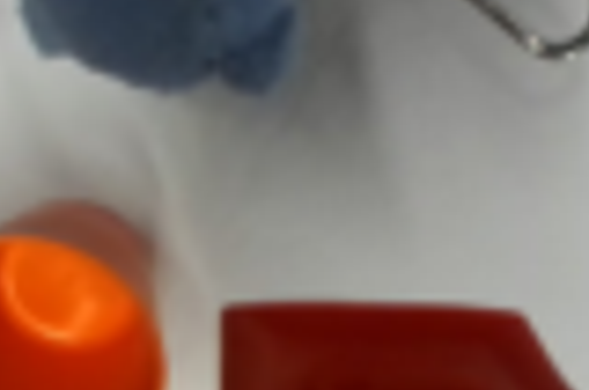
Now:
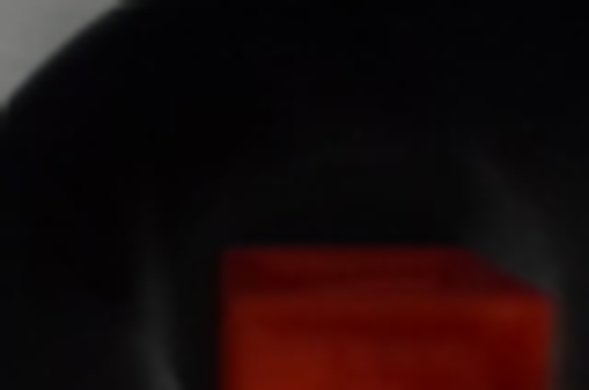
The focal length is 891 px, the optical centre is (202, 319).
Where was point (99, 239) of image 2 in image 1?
out of view
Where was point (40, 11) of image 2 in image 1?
out of view
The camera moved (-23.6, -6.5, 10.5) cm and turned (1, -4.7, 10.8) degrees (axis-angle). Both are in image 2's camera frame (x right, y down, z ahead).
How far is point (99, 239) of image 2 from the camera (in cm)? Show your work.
Match in image 1: out of view, so can't triangulate
Estimated depth: about 18.6 cm
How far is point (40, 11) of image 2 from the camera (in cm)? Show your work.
Match in image 1: out of view, so can't triangulate
Estimated depth: about 18.7 cm
